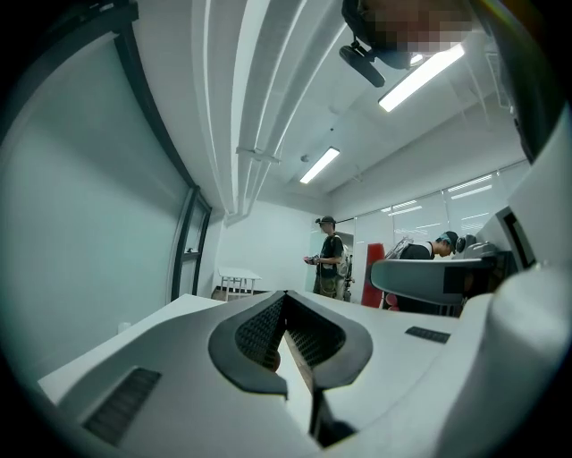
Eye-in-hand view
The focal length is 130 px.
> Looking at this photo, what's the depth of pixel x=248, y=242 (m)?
Roughly 3.50 m.
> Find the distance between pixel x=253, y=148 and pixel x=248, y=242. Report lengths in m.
That's roughly 2.76 m.
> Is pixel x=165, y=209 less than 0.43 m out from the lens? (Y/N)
N.
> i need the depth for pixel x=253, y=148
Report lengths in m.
Maybe 1.09 m.
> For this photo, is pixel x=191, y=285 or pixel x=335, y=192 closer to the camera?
Pixel x=191, y=285.
